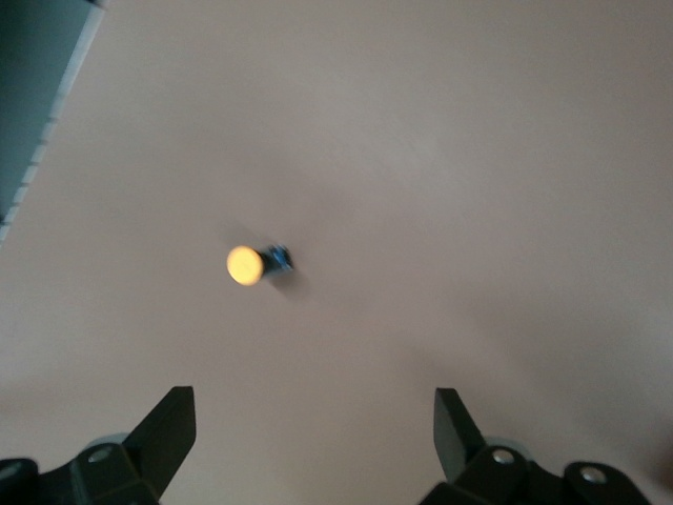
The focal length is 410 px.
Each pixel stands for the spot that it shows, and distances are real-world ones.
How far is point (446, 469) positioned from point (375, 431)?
35.3 centimetres

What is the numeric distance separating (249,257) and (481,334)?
0.824ft

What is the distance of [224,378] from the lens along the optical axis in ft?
1.743

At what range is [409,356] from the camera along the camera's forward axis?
1.463 feet

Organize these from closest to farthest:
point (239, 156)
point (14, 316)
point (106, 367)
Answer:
point (239, 156) → point (106, 367) → point (14, 316)

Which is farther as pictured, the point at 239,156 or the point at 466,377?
the point at 239,156

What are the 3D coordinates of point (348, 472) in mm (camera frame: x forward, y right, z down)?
(479, 10, 255)

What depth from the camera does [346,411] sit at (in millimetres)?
475

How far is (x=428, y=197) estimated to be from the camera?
16.89 inches

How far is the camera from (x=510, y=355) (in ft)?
1.347

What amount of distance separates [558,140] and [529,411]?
0.880 ft

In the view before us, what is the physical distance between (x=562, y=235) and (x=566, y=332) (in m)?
0.095

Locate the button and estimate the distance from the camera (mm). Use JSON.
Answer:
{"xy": [252, 264], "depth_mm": 420}

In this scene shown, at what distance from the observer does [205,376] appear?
0.542 m

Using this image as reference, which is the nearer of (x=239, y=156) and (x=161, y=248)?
(x=239, y=156)

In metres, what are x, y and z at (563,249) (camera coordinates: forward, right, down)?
(0.389, 0.214, -0.007)

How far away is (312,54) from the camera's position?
0.463 metres

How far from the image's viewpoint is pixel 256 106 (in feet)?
1.613
